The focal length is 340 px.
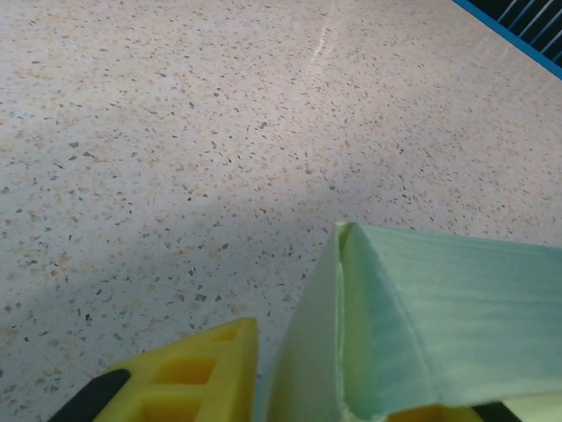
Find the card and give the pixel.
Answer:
(438,300)

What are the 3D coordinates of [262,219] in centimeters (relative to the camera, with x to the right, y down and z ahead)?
(-1.0, 0.5, 18.3)

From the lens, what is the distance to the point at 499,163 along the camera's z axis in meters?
0.273

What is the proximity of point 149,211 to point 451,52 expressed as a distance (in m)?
0.360

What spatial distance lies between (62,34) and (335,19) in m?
0.238

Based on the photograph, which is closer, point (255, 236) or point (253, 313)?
point (253, 313)

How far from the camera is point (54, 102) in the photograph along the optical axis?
0.619ft

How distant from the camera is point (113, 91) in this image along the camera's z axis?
0.205 m

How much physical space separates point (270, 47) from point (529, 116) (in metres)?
0.262

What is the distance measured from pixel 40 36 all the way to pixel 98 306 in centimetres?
18.4

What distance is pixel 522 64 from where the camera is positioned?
398 mm

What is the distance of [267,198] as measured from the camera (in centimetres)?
19.2

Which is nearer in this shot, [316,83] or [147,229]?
[147,229]

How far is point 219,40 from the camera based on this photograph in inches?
10.34

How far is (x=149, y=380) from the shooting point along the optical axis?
0.199ft

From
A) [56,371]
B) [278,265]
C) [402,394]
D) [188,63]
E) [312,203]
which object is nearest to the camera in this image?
[402,394]

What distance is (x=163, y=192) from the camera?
17.6 cm

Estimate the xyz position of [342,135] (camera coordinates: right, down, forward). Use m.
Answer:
(0.043, -0.052, 0.239)
